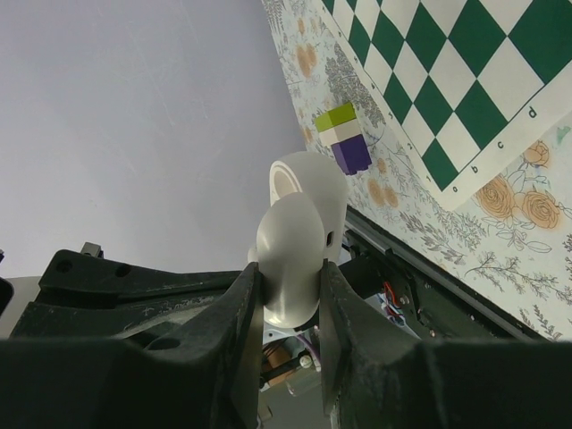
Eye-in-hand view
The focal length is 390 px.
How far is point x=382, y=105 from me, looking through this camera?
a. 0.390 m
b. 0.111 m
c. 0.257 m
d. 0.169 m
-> a
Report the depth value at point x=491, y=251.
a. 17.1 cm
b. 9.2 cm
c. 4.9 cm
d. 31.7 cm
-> d
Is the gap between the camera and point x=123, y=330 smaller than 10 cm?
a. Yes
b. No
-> b
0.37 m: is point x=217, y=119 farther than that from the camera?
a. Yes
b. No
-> a
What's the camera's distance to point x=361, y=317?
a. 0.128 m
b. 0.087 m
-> b
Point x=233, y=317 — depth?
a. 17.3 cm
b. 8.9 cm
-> b
